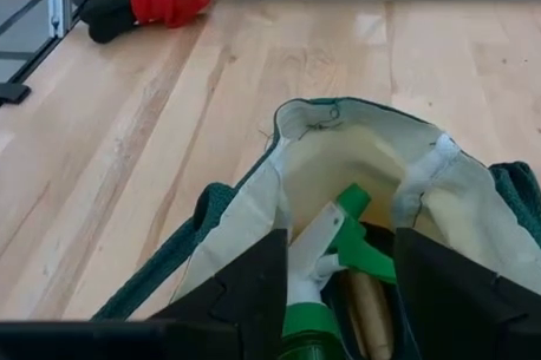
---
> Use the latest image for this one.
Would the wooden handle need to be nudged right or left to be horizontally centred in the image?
Left
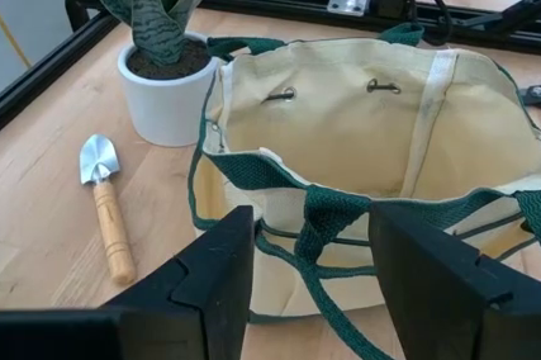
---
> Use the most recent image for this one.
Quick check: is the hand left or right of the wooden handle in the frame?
Right
